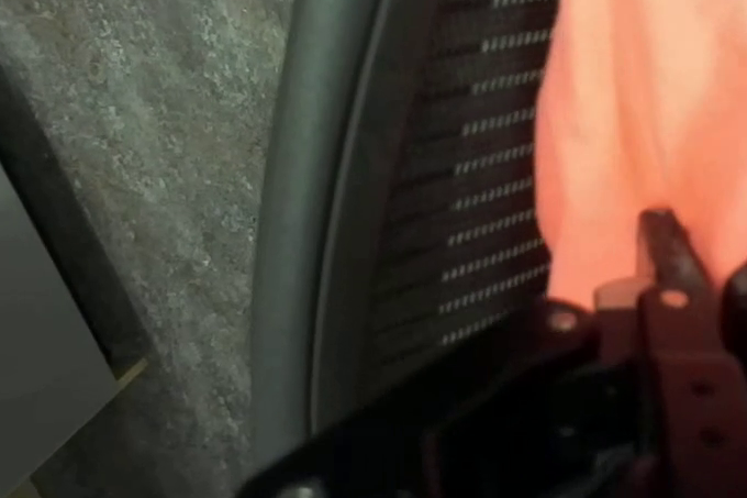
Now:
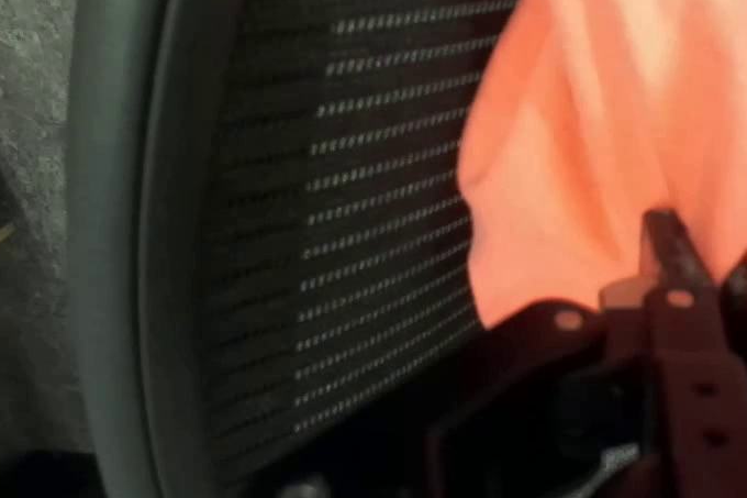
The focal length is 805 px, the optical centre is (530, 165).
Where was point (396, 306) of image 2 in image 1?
hidden
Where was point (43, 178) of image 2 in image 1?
[172, 313]
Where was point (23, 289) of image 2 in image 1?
[156, 421]
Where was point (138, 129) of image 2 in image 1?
[309, 306]
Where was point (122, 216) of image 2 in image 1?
[296, 380]
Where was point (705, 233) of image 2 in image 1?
moved
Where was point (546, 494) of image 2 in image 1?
on the gripper
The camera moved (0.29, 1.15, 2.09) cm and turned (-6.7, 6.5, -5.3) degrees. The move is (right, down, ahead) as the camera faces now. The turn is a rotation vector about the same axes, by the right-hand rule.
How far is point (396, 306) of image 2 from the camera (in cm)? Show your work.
Same point in image 1: hidden, so can't triangulate
Estimated depth ≈ 23.4 cm
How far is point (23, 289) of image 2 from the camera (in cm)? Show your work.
Same point in image 1: (156, 421)
Lens distortion: small
Without the rotation = (156, 421) rotated by (6.7, -6.5, 5.3) degrees = (32, 293)
Shift in x = 32 − 23 = 9 px, too small to triangulate
Estimated depth ≈ 165.8 cm
